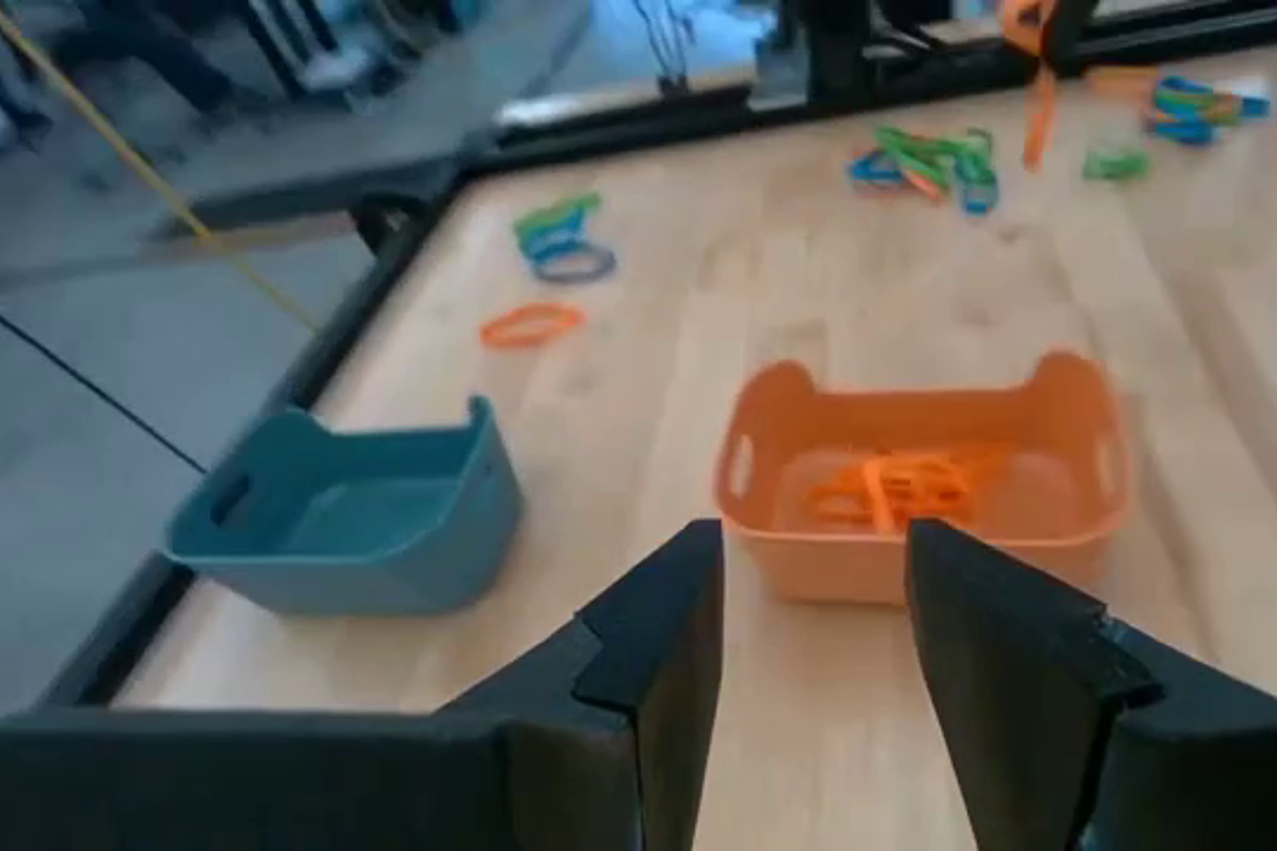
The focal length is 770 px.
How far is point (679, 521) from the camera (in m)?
0.376
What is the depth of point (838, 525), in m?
0.346
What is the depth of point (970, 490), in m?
0.334
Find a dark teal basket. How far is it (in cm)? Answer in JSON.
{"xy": [339, 523], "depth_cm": 42.2}
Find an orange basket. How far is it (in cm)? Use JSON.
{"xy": [1053, 499], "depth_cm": 33.1}
